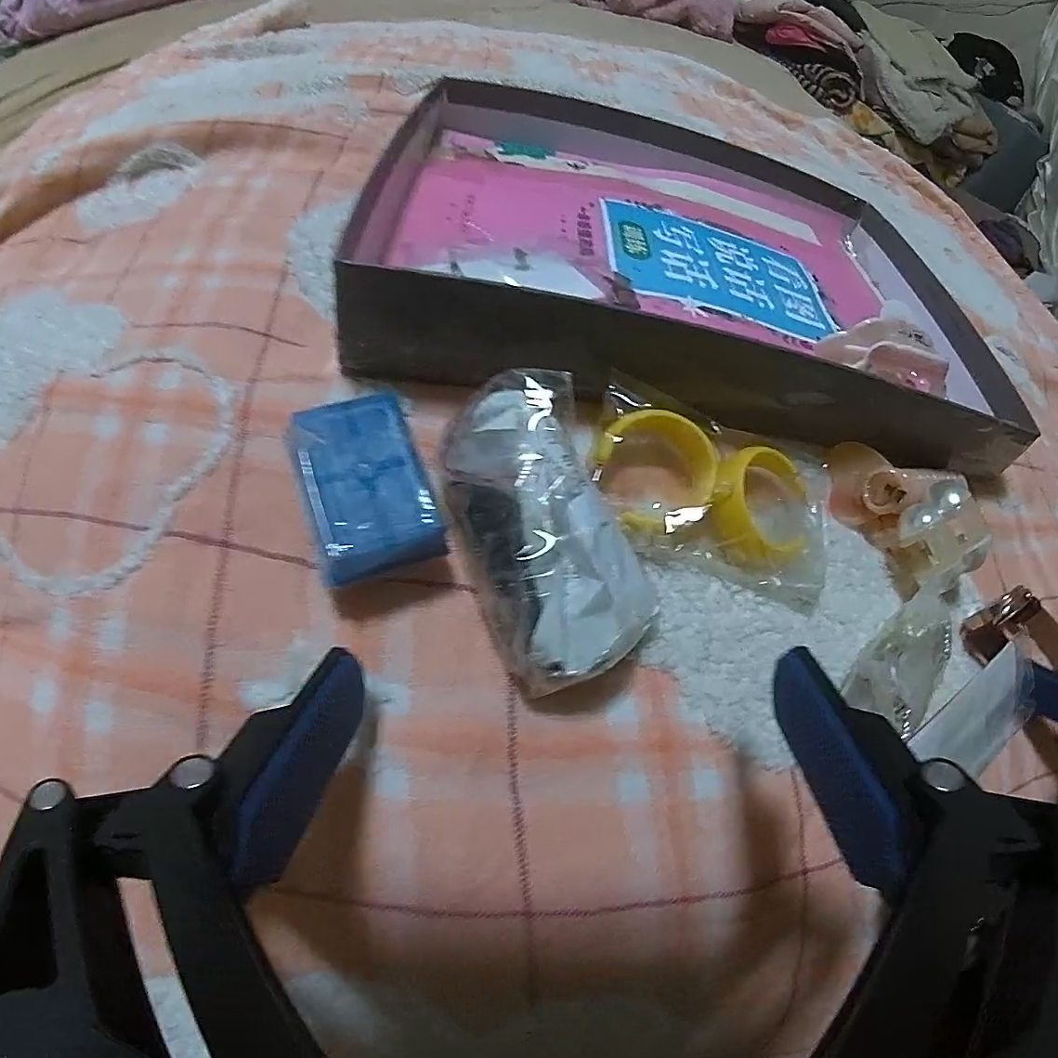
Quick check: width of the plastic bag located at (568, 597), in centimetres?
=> Just about 3.6 cm.
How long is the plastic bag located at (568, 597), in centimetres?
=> Roughly 7.7 cm at its longest.
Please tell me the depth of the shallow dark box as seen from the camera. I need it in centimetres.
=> Around 15.2 cm.
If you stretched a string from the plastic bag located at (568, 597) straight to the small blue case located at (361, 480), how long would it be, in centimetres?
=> I'd say 5.4 cm.
